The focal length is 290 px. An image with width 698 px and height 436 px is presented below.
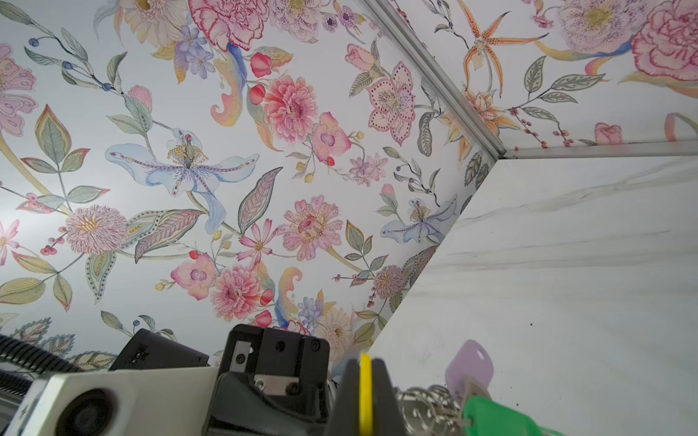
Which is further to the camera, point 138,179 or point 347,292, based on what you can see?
point 347,292

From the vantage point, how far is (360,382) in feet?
0.27

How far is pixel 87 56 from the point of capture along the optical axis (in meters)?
0.54

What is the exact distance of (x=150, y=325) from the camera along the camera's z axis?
640mm

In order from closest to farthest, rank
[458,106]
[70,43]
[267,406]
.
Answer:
[267,406], [70,43], [458,106]

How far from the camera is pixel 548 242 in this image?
0.50 meters

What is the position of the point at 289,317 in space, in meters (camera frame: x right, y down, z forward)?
(-0.143, 0.227, 0.722)

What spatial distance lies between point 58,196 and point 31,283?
161 mm

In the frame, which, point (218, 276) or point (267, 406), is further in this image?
point (218, 276)

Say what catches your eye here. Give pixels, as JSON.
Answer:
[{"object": "green-tagged key", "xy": [505, 434]}, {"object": "pale lilac-tagged key", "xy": [470, 367]}]

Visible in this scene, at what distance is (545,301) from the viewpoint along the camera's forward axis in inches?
17.65

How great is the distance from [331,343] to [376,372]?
28.68 inches

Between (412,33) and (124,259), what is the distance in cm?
77.2

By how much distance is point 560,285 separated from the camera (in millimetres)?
445

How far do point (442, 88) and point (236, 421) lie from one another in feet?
2.48

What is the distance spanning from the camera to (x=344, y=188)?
711mm

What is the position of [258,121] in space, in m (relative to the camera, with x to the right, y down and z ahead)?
(-0.194, -0.195, 0.635)

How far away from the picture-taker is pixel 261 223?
67.0 cm
